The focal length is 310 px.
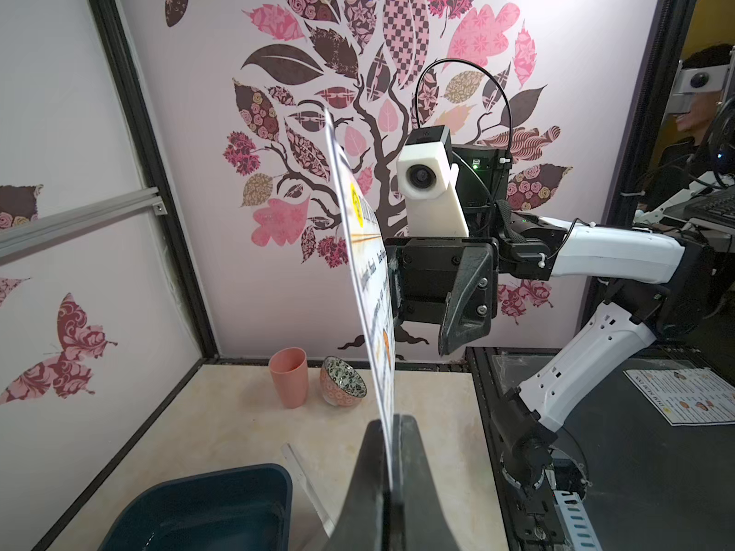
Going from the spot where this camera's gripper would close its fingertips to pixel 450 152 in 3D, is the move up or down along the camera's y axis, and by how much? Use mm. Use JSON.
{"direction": "up", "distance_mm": 134}

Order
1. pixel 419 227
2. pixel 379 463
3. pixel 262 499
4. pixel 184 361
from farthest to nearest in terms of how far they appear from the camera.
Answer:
pixel 184 361, pixel 262 499, pixel 419 227, pixel 379 463

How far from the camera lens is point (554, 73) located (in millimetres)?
556

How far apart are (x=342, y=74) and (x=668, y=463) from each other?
91.3cm

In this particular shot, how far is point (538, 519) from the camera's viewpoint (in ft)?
1.55

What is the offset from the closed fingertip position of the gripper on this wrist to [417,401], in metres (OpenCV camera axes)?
(0.112, 0.221, 0.610)

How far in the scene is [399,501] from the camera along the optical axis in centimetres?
6.8

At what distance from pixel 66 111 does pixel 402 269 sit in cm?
67.9

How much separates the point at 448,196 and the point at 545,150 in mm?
519

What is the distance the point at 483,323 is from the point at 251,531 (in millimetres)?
510

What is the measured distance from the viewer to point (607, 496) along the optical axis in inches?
19.56

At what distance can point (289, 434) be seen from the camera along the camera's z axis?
661 mm

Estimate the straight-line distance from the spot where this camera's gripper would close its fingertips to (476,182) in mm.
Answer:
269

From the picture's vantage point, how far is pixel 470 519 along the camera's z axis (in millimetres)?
496

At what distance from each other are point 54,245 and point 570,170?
3.229 feet

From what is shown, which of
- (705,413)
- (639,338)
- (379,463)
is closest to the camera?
(379,463)

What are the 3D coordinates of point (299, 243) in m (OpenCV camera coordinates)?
(-0.162, -0.076, 0.761)

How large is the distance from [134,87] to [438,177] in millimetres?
732

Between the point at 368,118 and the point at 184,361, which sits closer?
the point at 368,118

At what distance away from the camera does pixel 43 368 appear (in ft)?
1.81

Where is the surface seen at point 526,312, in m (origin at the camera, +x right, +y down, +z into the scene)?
(0.414, 0.089, 0.777)

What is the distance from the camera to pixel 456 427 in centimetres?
63.9

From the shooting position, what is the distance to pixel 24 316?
0.53 m

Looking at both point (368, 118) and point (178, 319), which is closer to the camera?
point (368, 118)

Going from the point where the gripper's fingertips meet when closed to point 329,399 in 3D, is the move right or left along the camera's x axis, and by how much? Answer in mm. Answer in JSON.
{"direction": "left", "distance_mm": 83}

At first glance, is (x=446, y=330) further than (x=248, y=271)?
No

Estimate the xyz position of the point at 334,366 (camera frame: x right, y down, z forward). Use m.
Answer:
(-0.074, 0.197, 0.732)
